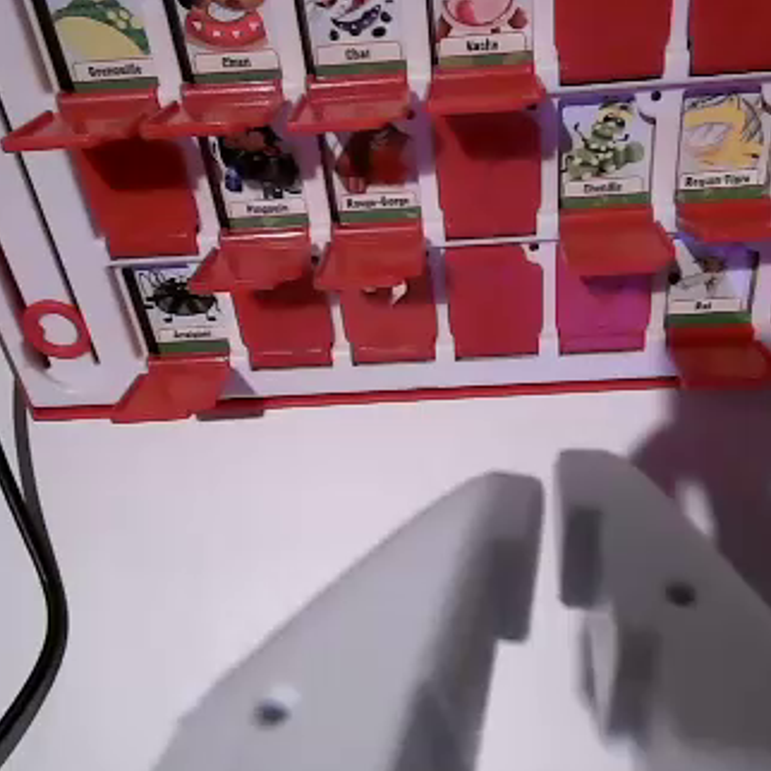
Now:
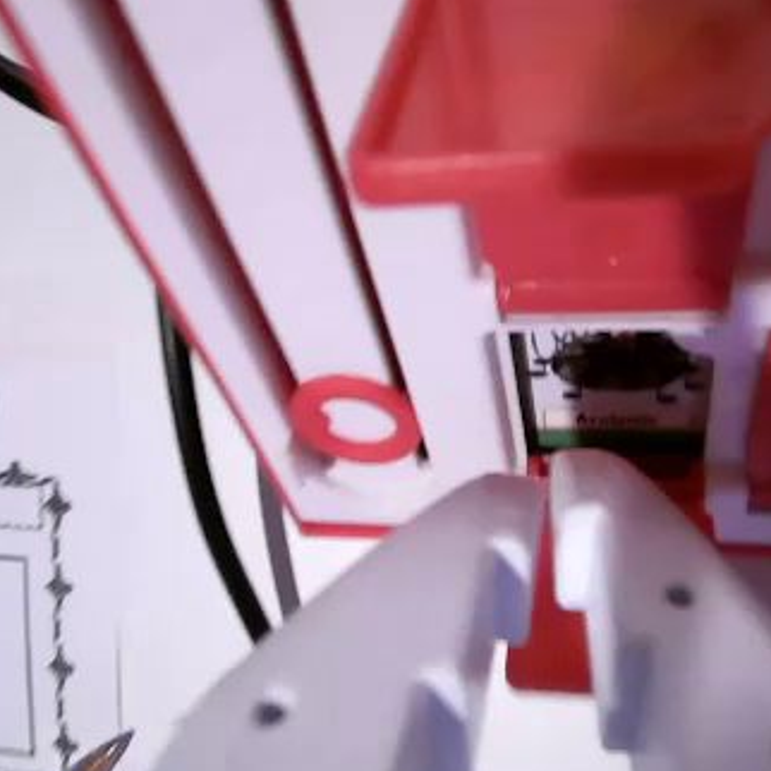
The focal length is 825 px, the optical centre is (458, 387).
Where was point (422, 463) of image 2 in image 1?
[94, 359]
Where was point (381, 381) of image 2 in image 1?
[67, 303]
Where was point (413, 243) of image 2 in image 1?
[69, 223]
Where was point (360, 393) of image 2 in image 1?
[57, 311]
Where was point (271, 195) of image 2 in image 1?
[10, 203]
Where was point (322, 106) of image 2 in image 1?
[27, 164]
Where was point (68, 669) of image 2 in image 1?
out of view
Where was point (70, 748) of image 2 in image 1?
out of view
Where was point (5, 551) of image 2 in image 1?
out of view
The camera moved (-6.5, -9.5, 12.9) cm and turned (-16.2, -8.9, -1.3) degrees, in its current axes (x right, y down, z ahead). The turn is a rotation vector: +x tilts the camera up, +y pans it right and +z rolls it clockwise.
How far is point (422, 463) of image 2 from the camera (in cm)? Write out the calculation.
Match in image 1: (94, 359)
Lens distortion: small
Without the rotation = (94, 359) rotated by (16.2, 8.9, 1.3) degrees = (228, 118)
Parallax in y = 118 − 463 = -345 px
Pixels from centre = 118 − 387 = -269 px
Depth = (focal length × move down − pixels from centre × move ahead) ÷ parallax = (825 × (-9.5) − (-269) × 12.9) ÷ (-345) = (-7837.5 − (-3470.1)) ÷ (-345) = -4367.4 ÷ (-345) = 12.7 cm
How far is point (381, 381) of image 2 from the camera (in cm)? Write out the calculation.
Match in image 1: (67, 303)
Lens distortion: small
Without the rotation = (67, 303) rotated by (16.2, 8.9, 1.3) degrees = (198, 58)
Parallax in y = 58 − 381 = -323 px
Pixels from centre = 58 − 387 = -329 px
Depth = (focal length × move down − pixels from centre × move ahead) ÷ parallax = (825 × (-9.5) − (-329) × 12.9) ÷ (-323) = (-7837.5 − (-4244.1)) ÷ (-323) = -3593.4 ÷ (-323) = 11.1 cm
